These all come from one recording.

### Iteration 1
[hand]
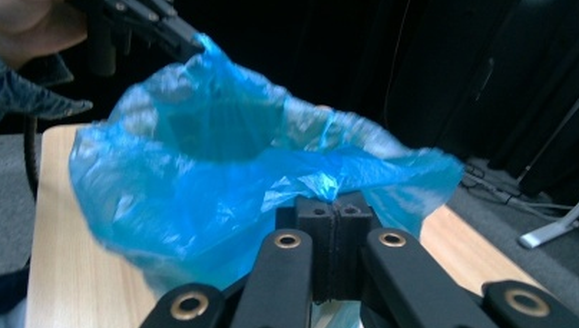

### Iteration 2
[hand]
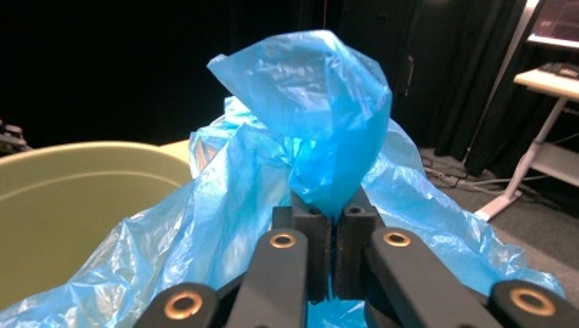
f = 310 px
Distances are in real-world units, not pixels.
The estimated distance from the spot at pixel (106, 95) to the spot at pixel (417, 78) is 1.51 meters.
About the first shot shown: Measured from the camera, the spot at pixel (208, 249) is 0.11 meters away.
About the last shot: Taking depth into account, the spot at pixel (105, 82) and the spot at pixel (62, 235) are 1.11 meters apart.
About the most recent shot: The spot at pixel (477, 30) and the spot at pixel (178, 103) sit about 1.70 meters from each other.
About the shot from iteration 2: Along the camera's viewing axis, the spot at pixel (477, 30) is 1.77 meters out.
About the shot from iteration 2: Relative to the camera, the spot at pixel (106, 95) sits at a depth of 1.24 meters.
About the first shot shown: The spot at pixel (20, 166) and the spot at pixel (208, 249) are 1.73 meters apart.
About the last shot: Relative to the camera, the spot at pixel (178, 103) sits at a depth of 1.45 meters.
